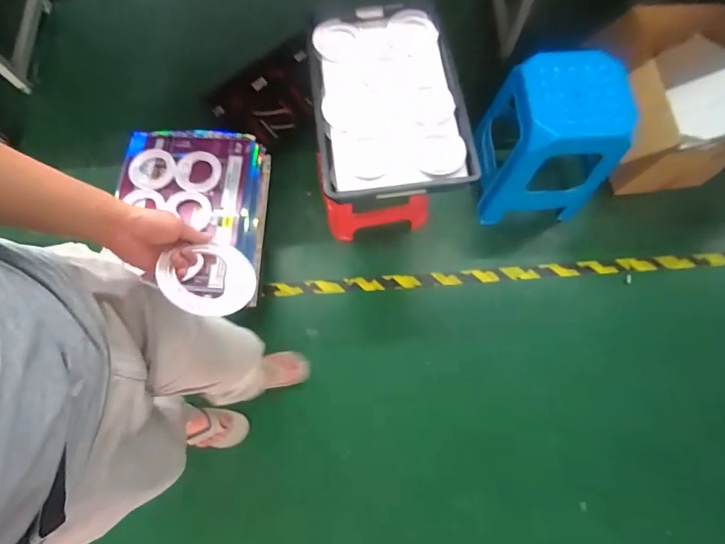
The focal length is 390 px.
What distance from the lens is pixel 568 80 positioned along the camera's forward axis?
1072mm

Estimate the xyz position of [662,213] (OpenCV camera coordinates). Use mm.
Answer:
(1077, -211, 1415)

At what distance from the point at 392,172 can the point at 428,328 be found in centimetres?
66.9

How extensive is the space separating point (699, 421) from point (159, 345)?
4.341 ft

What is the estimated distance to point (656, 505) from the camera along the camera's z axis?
1.06 metres

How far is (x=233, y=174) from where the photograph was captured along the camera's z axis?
122.8 centimetres

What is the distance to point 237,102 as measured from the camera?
63.07 inches

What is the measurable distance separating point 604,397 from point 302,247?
109.6 centimetres

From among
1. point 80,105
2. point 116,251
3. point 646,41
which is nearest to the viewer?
point 116,251

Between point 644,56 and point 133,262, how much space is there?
66.32 inches

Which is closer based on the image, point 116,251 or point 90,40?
point 116,251

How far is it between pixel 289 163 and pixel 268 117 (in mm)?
303

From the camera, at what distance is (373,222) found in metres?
1.32

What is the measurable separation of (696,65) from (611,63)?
511 mm

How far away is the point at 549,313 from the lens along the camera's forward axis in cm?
131.7

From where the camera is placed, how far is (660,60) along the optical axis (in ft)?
4.51

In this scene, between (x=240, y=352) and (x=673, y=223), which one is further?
(x=673, y=223)

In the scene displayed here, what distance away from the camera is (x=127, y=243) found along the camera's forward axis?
0.50 meters

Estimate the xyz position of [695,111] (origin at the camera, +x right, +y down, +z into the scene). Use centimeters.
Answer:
(110.2, -53.3, 130.4)

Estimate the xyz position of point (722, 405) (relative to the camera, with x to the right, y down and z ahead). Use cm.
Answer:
(94.4, 35.1, 103.1)

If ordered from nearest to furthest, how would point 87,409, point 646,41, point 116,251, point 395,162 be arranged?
point 87,409 < point 116,251 < point 395,162 < point 646,41

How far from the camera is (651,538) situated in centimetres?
105.0

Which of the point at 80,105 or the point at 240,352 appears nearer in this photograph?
the point at 240,352
